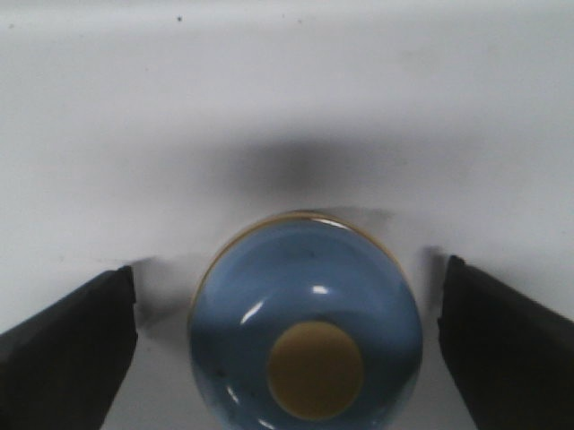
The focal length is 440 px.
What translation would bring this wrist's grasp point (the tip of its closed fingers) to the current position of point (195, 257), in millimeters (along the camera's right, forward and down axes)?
(-26, 8, -16)

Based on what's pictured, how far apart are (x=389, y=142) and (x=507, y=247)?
0.046 metres

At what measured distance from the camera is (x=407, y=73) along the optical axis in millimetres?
131

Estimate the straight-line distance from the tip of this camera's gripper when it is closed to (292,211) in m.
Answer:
0.030

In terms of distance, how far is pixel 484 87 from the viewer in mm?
132

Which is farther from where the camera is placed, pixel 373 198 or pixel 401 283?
pixel 373 198

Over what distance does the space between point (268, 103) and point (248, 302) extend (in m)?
0.061

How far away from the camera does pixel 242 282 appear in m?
0.093

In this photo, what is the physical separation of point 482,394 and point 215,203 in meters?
0.080

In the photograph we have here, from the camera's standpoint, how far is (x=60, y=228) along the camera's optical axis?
0.123 meters

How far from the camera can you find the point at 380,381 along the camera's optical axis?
0.092m

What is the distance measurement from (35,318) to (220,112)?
6.9 centimetres

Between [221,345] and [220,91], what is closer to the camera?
[221,345]

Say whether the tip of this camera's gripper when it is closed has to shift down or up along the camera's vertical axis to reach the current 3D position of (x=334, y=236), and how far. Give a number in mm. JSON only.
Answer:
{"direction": "up", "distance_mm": 24}

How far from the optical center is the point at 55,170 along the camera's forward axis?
124 mm

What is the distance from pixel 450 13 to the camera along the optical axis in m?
0.133

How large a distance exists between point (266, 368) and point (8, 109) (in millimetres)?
100

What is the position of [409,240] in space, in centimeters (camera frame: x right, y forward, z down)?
(3.5, 12.8, 1.3)

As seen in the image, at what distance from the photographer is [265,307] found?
0.297ft

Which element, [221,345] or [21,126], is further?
[21,126]

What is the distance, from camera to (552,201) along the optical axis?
0.429ft

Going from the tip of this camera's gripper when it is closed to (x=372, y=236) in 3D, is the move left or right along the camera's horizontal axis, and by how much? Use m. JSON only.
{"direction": "right", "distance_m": 0.025}

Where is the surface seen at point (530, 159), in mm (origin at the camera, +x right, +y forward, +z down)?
(71, 131, -11)

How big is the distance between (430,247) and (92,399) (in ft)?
0.304

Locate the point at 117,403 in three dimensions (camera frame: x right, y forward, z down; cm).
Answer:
(-4.6, 12.0, 5.6)
